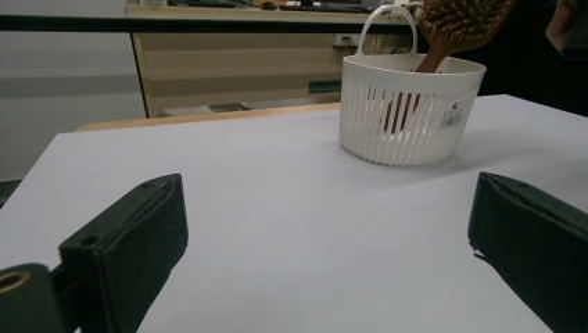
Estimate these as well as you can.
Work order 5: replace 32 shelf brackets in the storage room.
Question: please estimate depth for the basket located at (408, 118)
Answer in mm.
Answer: ~297mm.

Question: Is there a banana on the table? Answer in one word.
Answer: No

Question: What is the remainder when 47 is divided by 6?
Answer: The remainder is 5

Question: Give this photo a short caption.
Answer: Robot gripper facing a tabletop scene

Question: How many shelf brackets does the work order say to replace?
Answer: The work order says to replace 32 shelf brackets.

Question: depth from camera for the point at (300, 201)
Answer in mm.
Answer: ~264mm.

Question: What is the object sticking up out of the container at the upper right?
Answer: A brown hairbrush

